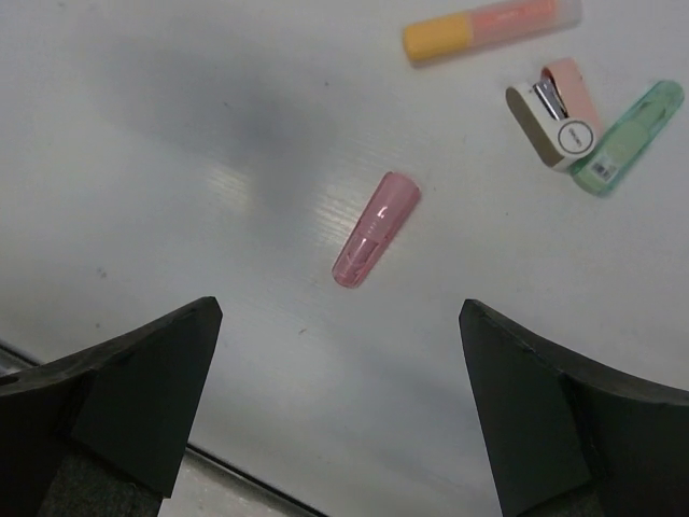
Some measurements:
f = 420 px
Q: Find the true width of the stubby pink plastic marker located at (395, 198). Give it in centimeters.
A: That'd be about 2.5 centimeters.
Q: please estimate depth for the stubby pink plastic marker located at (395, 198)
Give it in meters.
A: 0.285 meters, roughly.
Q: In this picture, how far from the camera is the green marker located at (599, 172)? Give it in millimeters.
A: Its depth is about 265 millimeters.
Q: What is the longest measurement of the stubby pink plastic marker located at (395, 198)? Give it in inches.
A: Somewhere around 3.3 inches.
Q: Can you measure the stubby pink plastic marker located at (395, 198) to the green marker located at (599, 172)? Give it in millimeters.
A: It comes to 129 millimeters.
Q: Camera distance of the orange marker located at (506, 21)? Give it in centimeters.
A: Maybe 27.7 centimeters.
